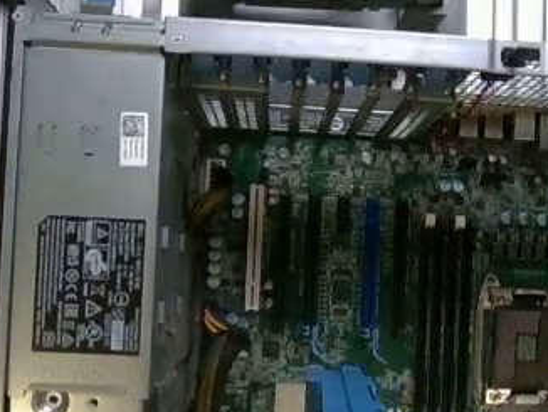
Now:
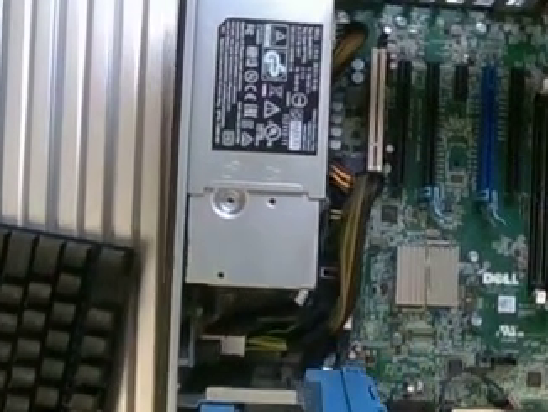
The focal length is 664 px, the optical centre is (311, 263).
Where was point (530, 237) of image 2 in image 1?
[415, 371]
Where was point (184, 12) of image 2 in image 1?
[2, 211]
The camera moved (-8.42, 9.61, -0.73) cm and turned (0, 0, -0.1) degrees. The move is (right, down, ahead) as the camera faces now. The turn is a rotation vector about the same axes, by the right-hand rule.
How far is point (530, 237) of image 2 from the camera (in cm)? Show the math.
Same point in image 1: (415, 371)
Lens distortion: small
Without the rotation = (415, 371) rotated by (0, 0, 0.1) degrees = (415, 371)
Parallax in y = 371 − 237 = 134 px
Pixels from centre = 371 − 263 = 108 px
Depth = (focal length × move down − pixels from centre × move ahead) / parallax = (664 × 9.61 − 108 × (-0.73)) / 134 = (6381.04 − (-78.84)) / 134 = 6459.88 / 134 = 48.2 cm
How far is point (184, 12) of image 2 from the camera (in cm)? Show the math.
Same point in image 1: (2, 211)
Lens distortion: small
Without the rotation = (2, 211) rotated by (0, 0, 0.1) degrees = (2, 210)
Parallax in y = 210 − 12 = 198 px
Pixels from centre = 210 − 263 = -53 px
Depth = (focal length × move down − pixels from centre × move ahead) / parallax = (664 × 9.61 − (-53) × (-0.73)) / 198 = (6381.04 − 38.69) / 198 = 6342.35 / 198 = 32.0 cm
